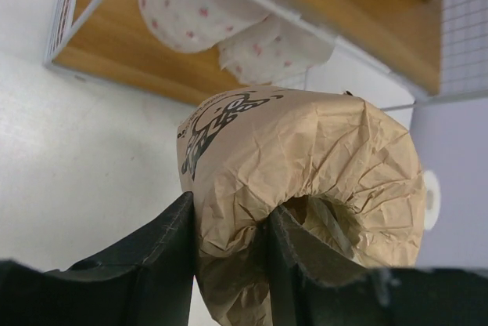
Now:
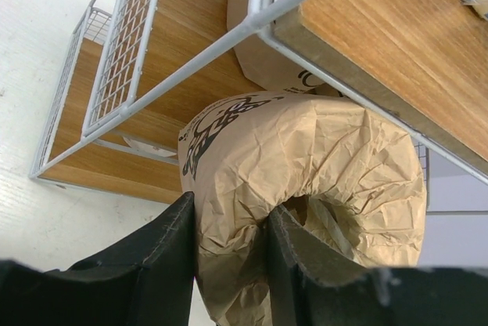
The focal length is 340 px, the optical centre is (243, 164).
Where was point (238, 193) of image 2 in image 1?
moved
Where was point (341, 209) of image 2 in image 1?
moved
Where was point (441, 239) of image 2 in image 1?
[469, 157]
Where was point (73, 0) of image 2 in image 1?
out of view
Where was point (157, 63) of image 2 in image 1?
out of view
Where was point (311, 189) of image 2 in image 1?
moved
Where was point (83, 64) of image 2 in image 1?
out of view
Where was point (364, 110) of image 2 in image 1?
moved
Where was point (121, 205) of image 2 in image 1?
[148, 106]
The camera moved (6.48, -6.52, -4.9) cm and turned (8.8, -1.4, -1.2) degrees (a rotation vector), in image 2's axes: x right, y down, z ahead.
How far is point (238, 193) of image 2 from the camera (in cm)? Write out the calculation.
Match in image 1: it moved, so can't triangulate
Estimated depth ≈ 11.0 cm
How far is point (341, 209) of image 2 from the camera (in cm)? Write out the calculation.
Match in image 1: it moved, so can't triangulate
Estimated depth ≈ 13.0 cm
